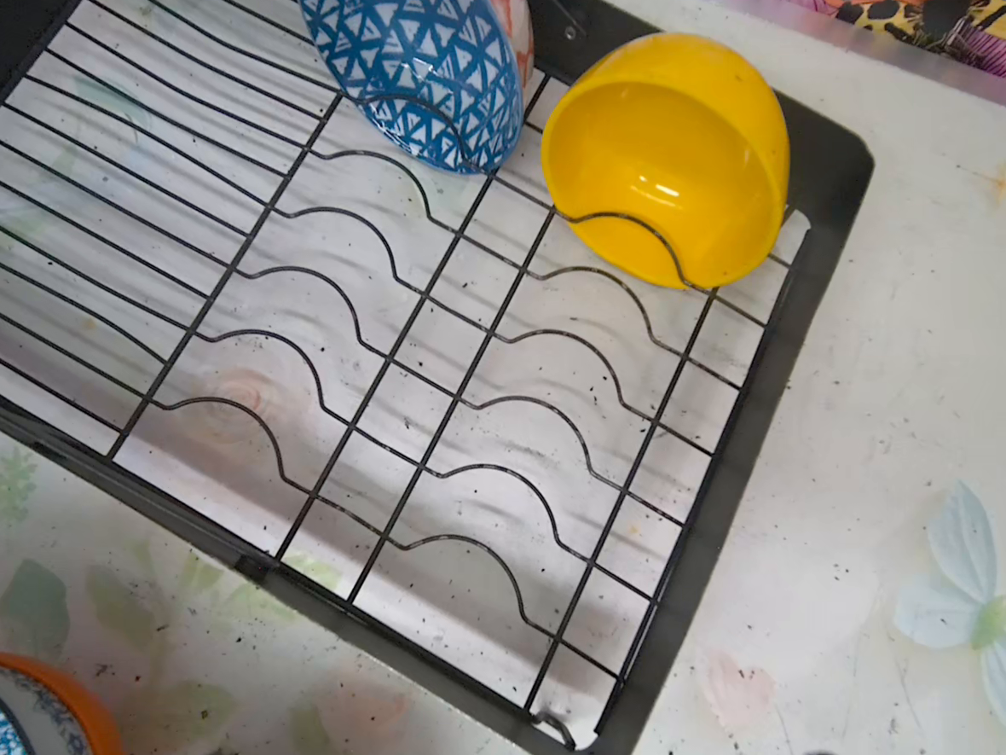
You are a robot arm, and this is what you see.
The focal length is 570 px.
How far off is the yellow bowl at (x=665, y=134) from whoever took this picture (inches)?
Approx. 10 inches
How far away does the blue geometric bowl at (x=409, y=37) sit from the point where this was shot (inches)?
Approx. 12 inches
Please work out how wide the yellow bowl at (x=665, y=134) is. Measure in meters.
Approx. 0.10 meters
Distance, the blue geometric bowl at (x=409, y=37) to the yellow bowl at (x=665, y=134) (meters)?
Approx. 0.14 meters
